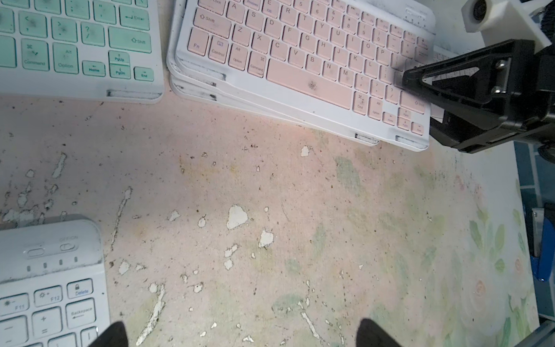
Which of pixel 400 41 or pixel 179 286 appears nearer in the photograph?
pixel 179 286

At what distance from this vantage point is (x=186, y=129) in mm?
200

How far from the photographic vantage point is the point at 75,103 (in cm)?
15.8

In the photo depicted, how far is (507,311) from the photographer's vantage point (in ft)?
1.565

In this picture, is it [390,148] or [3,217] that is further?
[390,148]

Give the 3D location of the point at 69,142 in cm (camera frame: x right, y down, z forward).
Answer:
(-13.8, -1.9, 15.5)

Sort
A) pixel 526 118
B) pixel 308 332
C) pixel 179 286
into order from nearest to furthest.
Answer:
pixel 179 286, pixel 526 118, pixel 308 332

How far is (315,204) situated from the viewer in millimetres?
268

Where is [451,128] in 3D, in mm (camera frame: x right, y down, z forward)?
(161, -40, 267)

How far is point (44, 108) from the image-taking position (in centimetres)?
14.8

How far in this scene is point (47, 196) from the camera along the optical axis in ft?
0.480

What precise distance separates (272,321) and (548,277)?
0.615 meters

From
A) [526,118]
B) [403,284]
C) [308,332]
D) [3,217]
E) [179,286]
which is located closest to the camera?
[3,217]

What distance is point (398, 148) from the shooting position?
351 mm

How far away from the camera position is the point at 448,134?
10.56 inches

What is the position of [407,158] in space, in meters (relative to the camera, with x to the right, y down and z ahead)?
(0.165, -0.018, 0.361)

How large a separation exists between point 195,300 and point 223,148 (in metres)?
0.115

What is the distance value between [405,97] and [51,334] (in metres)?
0.327

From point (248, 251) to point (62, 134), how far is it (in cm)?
16.0

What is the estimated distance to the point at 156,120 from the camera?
0.615ft

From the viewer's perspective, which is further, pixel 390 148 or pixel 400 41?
pixel 390 148

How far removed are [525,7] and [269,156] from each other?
0.770ft

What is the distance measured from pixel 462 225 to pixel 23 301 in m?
0.507
